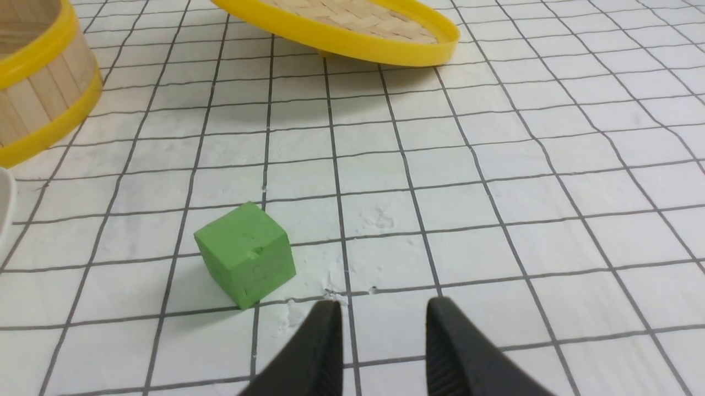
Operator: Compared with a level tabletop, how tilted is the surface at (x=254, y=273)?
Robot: 89 degrees
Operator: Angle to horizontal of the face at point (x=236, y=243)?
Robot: 2 degrees
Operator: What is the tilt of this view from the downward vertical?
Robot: 48 degrees
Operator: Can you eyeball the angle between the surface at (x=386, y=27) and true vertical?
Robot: 83 degrees
